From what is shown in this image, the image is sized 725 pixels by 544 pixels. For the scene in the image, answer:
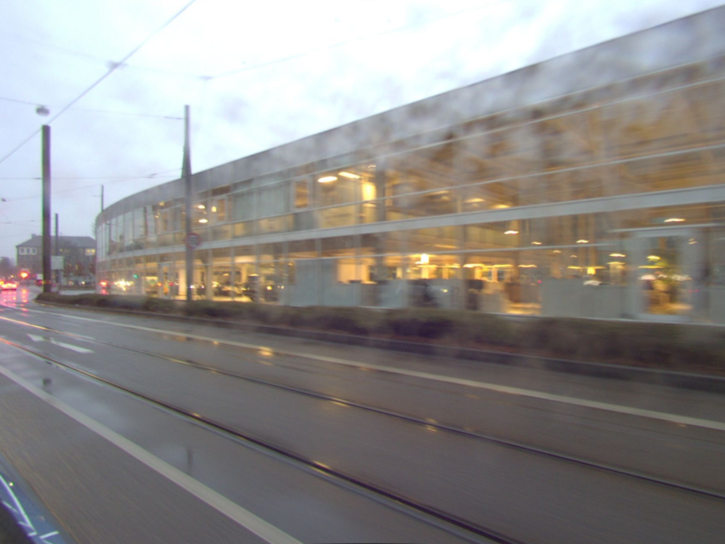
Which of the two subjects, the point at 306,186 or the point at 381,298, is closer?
the point at 381,298

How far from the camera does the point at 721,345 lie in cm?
614

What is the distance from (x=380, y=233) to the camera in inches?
636

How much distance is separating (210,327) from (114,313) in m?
8.31

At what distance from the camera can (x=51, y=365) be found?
26.3 ft

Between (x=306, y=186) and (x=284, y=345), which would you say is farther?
(x=306, y=186)

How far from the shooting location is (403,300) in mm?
15737

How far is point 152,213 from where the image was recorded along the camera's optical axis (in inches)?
1253

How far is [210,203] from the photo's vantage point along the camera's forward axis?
79.7 feet

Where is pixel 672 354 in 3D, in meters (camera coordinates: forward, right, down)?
(6.72, 4.66, 1.21)

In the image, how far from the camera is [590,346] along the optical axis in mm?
7219

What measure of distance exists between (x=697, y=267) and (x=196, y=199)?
24426 millimetres

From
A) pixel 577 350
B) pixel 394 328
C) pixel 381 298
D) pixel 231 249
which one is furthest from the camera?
pixel 231 249

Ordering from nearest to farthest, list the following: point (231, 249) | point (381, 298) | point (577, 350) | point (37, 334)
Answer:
point (577, 350)
point (37, 334)
point (381, 298)
point (231, 249)

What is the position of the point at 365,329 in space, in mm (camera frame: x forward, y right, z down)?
(10355, 84, 1288)

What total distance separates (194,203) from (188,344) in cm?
1936

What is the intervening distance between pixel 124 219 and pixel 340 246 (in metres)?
21.7

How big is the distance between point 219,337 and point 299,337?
2351 mm

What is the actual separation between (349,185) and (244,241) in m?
5.95

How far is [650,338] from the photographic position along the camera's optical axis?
680 cm

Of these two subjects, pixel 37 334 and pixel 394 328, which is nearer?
pixel 394 328

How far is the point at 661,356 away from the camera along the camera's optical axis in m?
6.60

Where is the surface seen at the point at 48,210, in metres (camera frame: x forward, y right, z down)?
(34.10, -23.40, -4.47)
